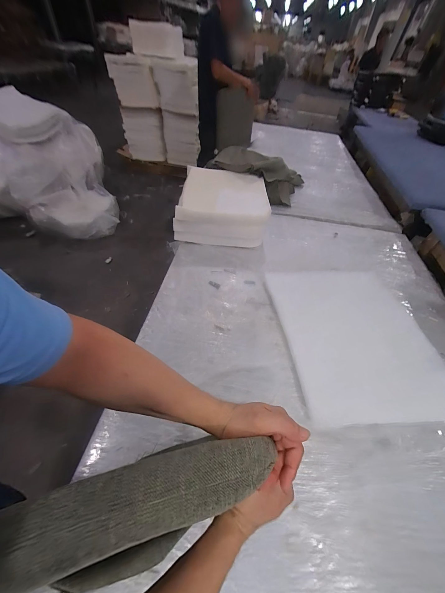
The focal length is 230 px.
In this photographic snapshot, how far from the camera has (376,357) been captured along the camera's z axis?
697 mm

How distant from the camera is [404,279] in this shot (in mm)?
1006

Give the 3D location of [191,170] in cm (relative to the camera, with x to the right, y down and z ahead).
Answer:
(-16.7, -67.9, 121.7)

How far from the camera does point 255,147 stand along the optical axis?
2.115 meters

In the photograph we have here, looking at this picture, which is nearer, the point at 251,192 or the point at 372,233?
the point at 251,192

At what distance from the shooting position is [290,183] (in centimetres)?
144.2

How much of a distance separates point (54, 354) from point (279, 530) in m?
0.583

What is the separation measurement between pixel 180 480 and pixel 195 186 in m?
1.261

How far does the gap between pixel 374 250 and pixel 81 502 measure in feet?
4.420

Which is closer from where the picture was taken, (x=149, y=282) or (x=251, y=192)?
(x=251, y=192)

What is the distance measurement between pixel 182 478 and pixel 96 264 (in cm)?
194.0

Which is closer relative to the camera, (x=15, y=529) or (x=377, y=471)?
(x=15, y=529)

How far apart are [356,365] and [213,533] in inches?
22.98

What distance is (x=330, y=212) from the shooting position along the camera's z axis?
53.91 inches

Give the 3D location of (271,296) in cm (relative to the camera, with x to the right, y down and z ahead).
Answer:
(19.3, 0.2, 88.6)

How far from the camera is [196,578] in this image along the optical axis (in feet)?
0.819

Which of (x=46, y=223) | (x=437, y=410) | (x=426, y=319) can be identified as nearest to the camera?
(x=437, y=410)

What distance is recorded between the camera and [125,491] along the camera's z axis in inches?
8.36

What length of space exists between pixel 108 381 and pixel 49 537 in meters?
0.139

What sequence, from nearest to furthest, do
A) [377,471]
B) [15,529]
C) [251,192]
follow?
[15,529], [377,471], [251,192]

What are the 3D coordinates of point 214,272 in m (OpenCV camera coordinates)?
(-0.034, -0.103, 0.966)

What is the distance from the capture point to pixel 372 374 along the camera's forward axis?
0.669 meters

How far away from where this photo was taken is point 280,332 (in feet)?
2.621
